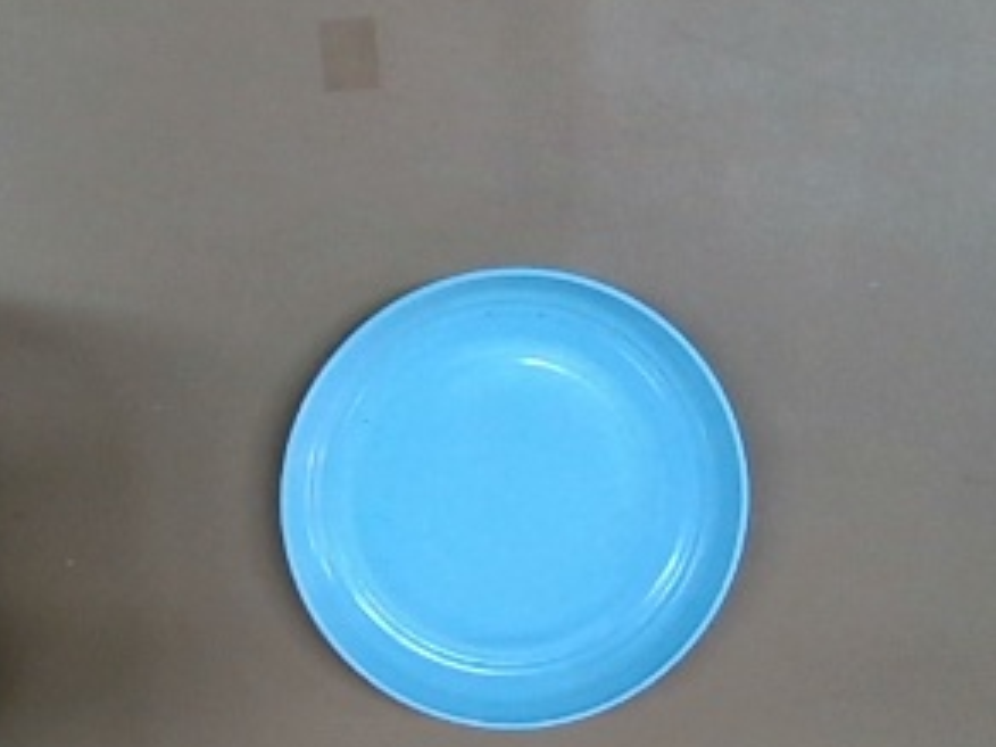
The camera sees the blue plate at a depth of 22.6 inches.
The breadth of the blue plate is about 7.8 inches.
